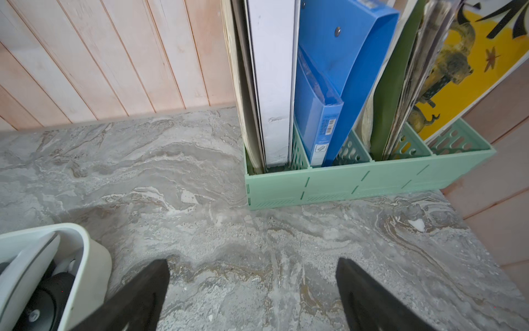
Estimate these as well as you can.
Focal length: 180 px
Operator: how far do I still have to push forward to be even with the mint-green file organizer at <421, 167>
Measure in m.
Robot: 0.16 metres
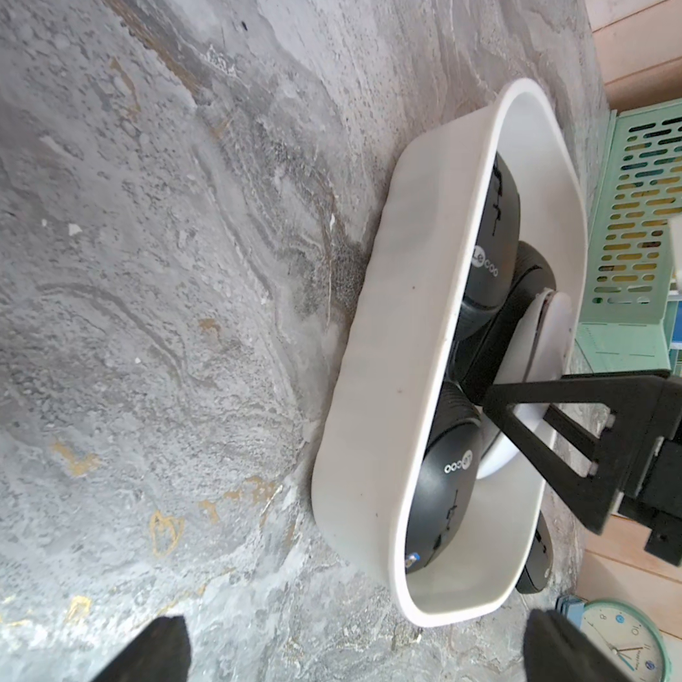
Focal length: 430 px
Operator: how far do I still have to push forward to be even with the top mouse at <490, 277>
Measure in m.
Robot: 0.14 metres
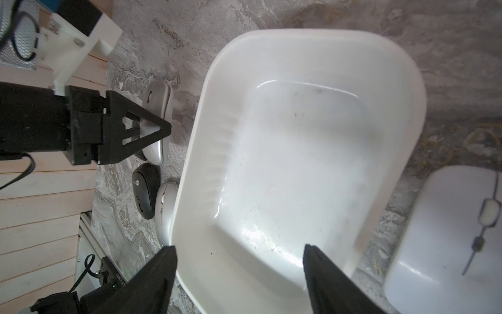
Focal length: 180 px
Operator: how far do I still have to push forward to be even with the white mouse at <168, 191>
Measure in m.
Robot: 0.16 metres
